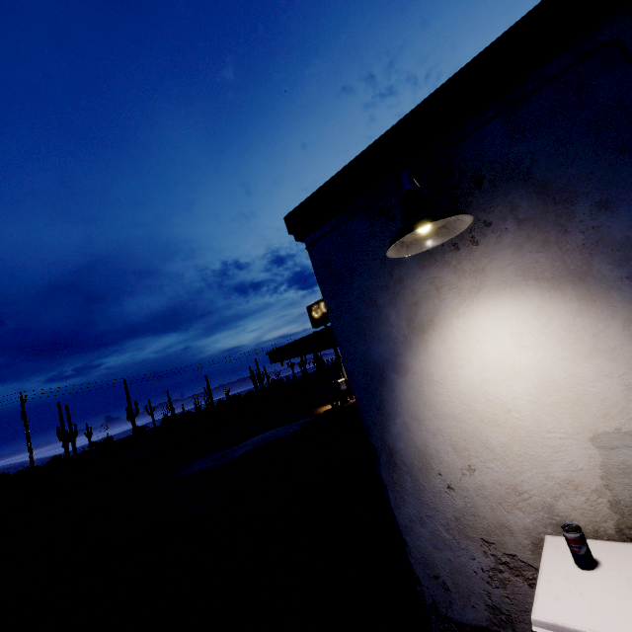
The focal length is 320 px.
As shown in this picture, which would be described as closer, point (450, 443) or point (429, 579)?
point (450, 443)

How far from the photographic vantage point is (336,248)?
2.71 metres

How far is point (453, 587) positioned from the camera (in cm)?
227

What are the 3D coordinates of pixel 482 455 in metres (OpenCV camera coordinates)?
(1.09, 0.92, 2.07)

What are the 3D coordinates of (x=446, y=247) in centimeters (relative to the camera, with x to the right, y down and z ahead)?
(87, -46, 211)

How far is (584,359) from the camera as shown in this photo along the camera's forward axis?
170 centimetres

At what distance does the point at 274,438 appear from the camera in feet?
55.6

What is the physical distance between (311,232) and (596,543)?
2.76 meters

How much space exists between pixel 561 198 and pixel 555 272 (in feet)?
1.28

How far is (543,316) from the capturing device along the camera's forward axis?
70.7 inches

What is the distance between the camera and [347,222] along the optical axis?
103 inches

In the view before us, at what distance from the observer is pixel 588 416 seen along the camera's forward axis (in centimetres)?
170

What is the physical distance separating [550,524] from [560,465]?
0.38 m

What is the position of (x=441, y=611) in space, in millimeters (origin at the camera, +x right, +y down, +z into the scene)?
(934, 2194, 2344)

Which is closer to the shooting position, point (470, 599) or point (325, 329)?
point (470, 599)

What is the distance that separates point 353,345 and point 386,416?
2.05 feet

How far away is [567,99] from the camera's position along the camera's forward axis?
65.1 inches

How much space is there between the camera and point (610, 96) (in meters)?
1.55

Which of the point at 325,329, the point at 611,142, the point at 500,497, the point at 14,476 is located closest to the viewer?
the point at 611,142

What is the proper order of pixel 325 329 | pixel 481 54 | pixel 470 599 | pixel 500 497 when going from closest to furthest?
pixel 481 54 < pixel 500 497 < pixel 470 599 < pixel 325 329

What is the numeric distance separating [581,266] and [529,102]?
954 millimetres

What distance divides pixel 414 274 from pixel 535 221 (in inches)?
29.9

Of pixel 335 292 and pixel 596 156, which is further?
pixel 335 292
